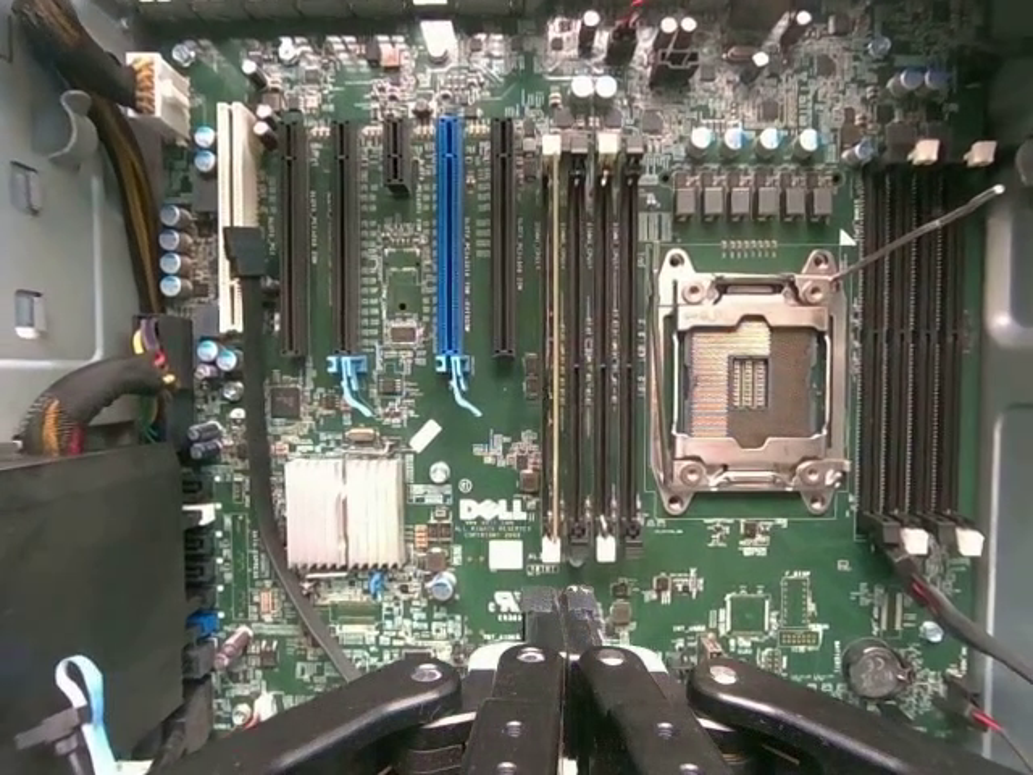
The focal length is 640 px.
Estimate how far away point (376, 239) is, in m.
0.249
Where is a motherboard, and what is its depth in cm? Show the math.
Location: (578, 354)
Endpoints: (199, 365), (977, 365)
Size in the image = 977 - 199 = 778 px
Actual size ≈ 30.2 cm
Distance = focal length · actual size / size in the image = 640 · 30.2 / 778 = 24.8 cm
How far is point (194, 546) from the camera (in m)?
0.247
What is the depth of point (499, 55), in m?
0.245
